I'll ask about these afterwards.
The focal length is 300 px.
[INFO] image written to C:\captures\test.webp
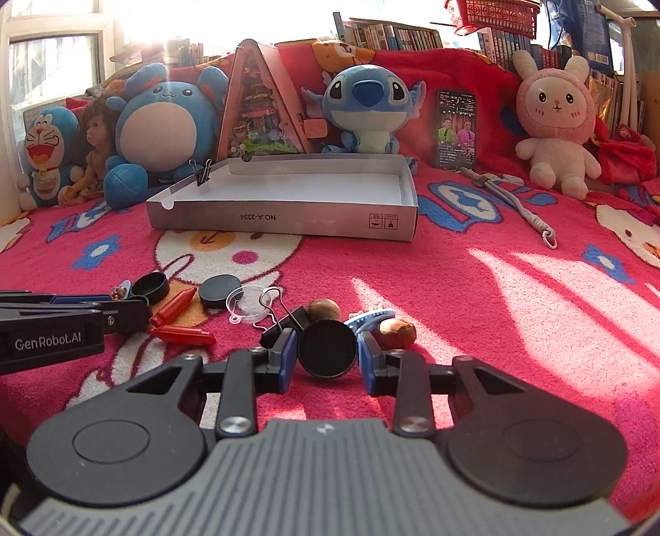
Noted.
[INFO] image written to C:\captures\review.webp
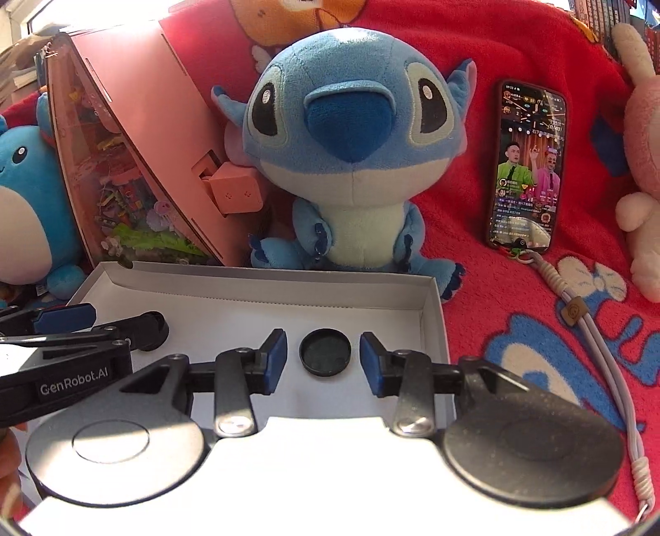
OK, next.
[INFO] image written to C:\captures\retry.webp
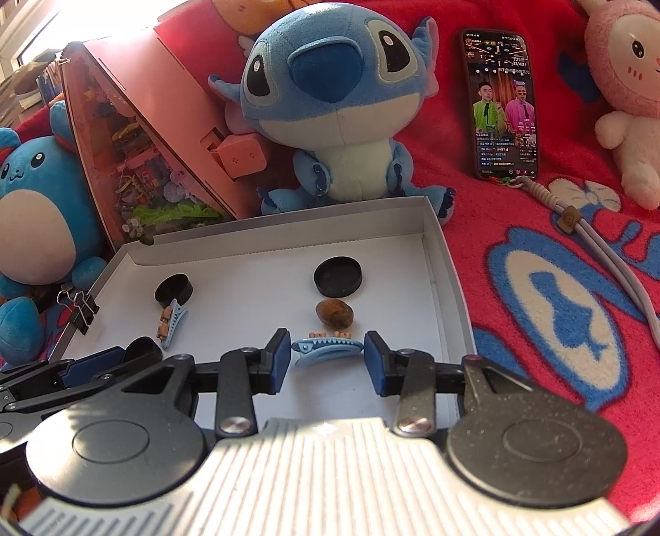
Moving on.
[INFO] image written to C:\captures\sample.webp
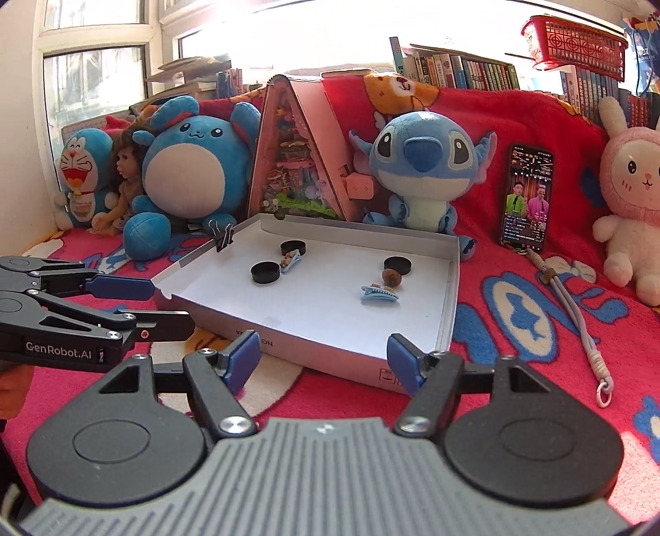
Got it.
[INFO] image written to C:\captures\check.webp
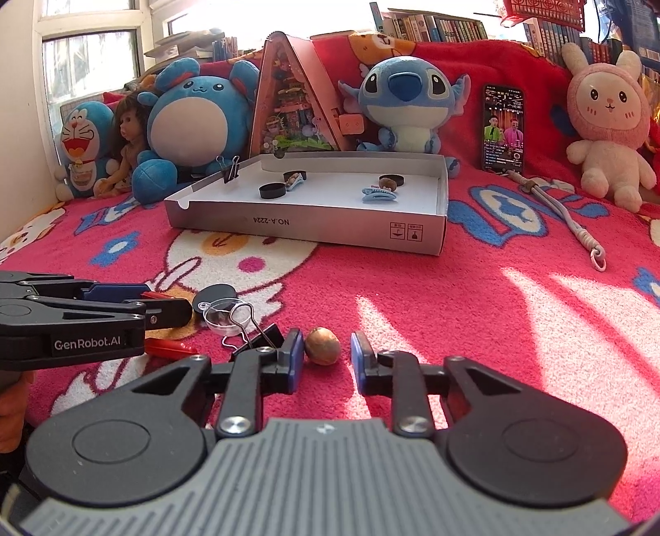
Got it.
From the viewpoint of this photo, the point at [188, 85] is 0.45 m away.
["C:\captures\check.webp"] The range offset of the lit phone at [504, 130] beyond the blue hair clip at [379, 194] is 0.09 m.
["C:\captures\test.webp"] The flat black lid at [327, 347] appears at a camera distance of 0.14 m.
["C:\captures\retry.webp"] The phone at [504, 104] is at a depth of 0.24 m.
